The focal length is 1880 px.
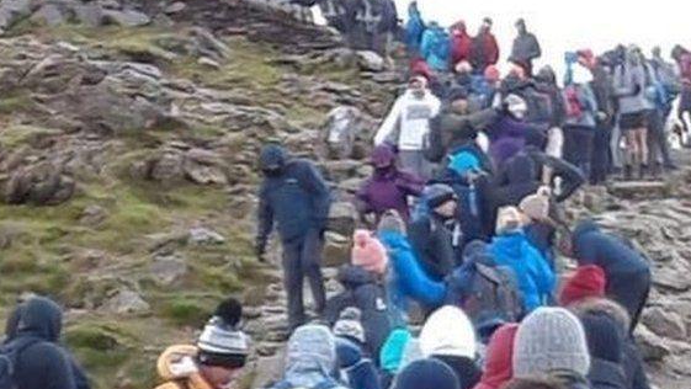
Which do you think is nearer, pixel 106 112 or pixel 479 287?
pixel 479 287

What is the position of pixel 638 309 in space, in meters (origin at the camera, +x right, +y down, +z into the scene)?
(2.48, 0.98, 16.15)

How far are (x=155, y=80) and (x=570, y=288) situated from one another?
26.2 metres

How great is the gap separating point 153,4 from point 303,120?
10.8m

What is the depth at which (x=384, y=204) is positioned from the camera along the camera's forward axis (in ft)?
75.0

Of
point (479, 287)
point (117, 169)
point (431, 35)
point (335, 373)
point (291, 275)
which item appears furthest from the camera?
point (431, 35)

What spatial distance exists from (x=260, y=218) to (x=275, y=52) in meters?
24.7

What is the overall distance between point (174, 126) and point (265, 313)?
11052 millimetres

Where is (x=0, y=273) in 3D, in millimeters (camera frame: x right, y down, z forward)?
(-5207, 1204, 28244)

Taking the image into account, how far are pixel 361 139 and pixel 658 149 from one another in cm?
664

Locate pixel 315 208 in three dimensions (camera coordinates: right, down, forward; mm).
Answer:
(-329, 158, 20961)

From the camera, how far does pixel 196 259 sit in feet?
91.8

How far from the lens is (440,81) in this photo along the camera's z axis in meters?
36.3

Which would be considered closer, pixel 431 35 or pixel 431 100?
pixel 431 100

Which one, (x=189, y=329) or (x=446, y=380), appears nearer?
(x=446, y=380)

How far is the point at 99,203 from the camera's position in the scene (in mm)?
31280

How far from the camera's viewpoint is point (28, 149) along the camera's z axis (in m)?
33.9

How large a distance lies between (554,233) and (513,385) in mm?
12325

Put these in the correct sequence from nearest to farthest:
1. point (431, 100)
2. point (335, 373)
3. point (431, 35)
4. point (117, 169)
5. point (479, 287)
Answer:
point (335, 373), point (479, 287), point (431, 100), point (117, 169), point (431, 35)

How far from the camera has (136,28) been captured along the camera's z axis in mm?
46635

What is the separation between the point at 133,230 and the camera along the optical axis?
29.8 metres

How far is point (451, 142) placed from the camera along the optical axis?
25.2m

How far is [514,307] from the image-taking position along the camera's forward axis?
17153 millimetres
